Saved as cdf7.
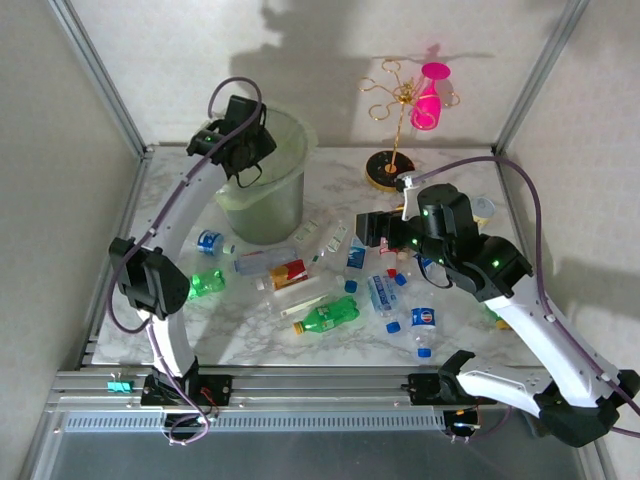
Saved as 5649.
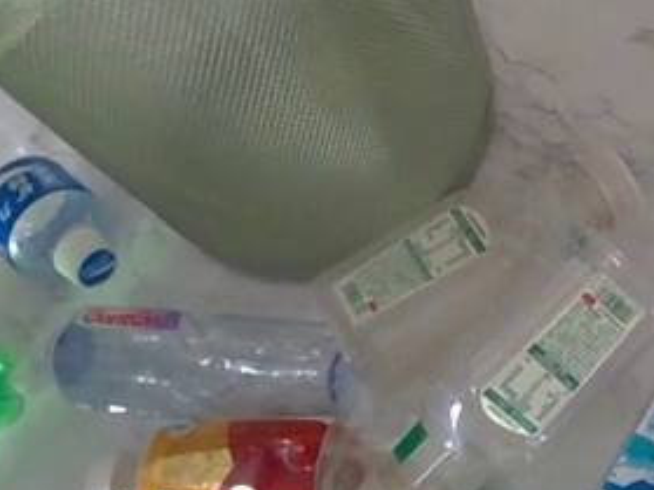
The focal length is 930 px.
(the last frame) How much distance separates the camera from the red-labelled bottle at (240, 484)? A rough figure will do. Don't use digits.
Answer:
forty-one centimetres
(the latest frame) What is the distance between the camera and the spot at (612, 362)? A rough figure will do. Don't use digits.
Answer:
thirty-eight centimetres
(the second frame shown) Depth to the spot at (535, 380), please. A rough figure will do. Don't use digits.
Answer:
thirty-eight centimetres
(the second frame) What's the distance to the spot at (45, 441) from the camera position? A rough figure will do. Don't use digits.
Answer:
fifty-four centimetres
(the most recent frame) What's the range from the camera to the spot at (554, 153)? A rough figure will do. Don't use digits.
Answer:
fifty centimetres
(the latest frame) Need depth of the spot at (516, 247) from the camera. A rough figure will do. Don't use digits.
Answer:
forty-three centimetres
